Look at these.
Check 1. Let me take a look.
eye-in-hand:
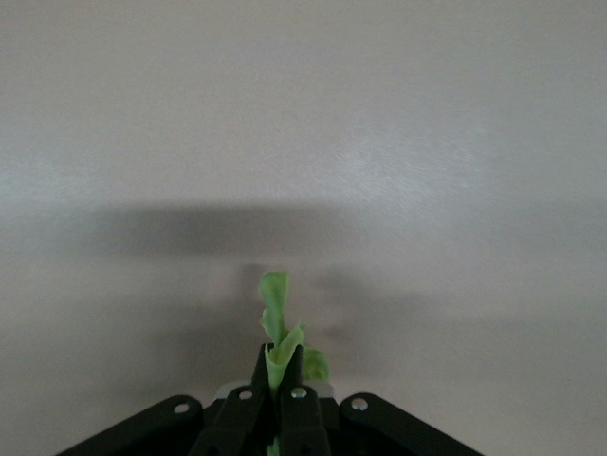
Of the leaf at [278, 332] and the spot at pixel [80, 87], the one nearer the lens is the leaf at [278, 332].
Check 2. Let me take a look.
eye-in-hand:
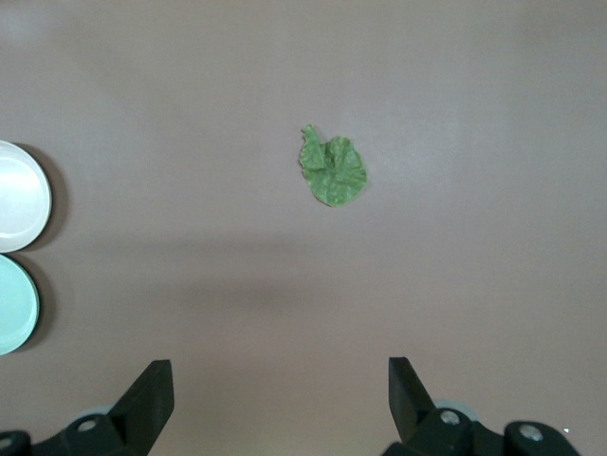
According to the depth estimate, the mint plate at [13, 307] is 26.2 inches from the camera.
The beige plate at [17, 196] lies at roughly 25.5 inches from the camera.
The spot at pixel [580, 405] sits 25.5 inches from the camera.
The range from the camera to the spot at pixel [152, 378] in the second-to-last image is 8.2 inches.
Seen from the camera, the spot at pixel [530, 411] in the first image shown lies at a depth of 8.1 inches.
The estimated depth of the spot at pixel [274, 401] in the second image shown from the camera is 26.6 inches.
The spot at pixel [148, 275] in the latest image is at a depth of 26.1 inches.
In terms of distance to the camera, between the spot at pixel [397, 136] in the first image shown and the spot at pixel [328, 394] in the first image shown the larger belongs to the spot at pixel [397, 136] in the first image shown.
